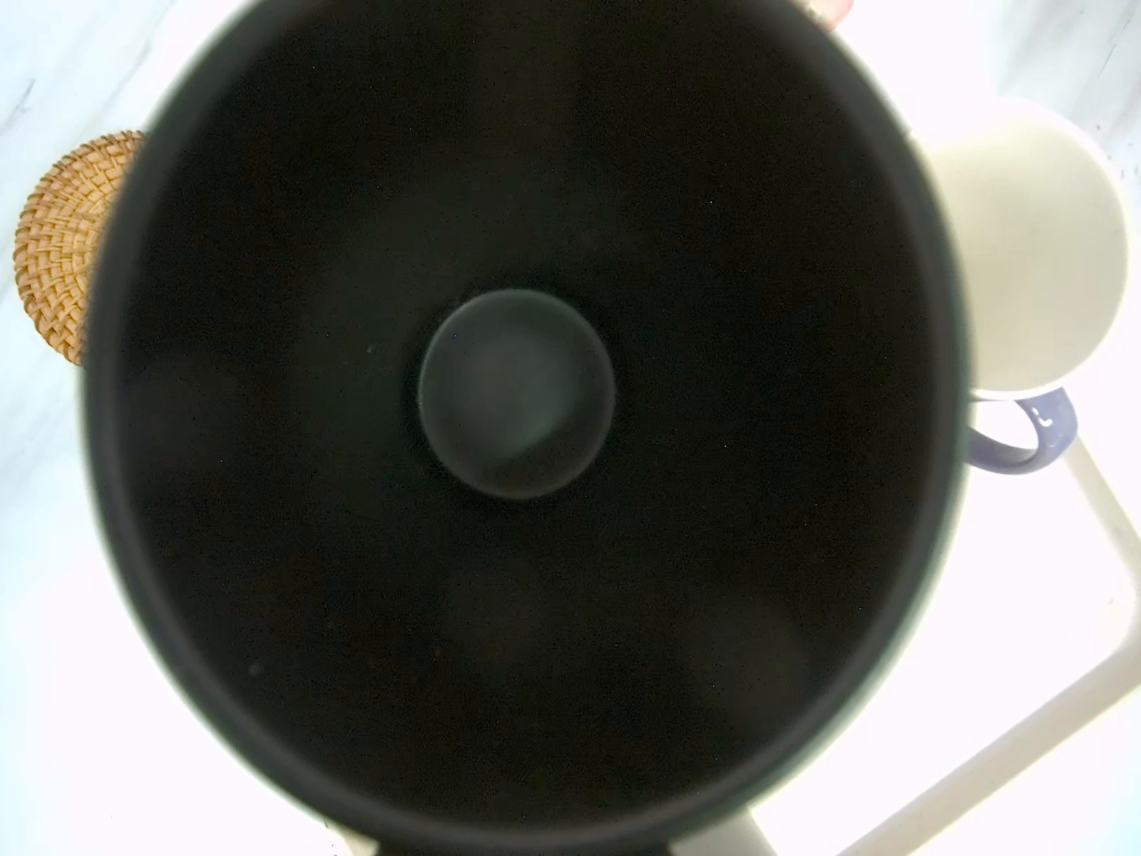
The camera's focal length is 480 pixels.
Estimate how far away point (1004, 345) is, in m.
0.171
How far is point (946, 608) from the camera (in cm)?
23.2
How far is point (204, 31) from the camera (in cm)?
23.1
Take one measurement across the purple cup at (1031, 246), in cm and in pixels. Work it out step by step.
Real size ≈ 10.9 cm
Edge pixels: (1007, 99), (1066, 448)
Apparent size = √((1066 - 1007)² + (448 - 99)²) = 354 px
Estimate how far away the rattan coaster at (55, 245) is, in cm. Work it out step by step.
Real size ≈ 8.6 cm
Edge pixels: (37, 332), (92, 140)
Apparent size = √((92 - 37)² + (332 - 140)²) = 200 px
Depth = focal length × real size / apparent size = 480 × 8.6 / 200 = 20.6 cm
